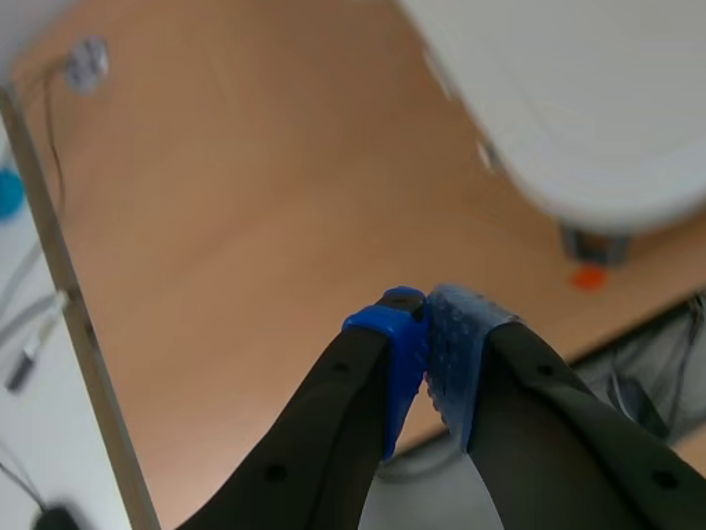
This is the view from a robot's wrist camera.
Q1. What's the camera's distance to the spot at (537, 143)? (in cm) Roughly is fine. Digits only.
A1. 24

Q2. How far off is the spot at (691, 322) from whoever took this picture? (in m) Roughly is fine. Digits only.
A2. 0.42

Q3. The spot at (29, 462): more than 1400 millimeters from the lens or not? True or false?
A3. False.

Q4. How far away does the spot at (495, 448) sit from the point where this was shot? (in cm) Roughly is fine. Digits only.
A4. 10

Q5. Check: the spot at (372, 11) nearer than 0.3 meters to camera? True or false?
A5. False.

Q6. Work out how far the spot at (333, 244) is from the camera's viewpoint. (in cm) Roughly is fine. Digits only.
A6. 53

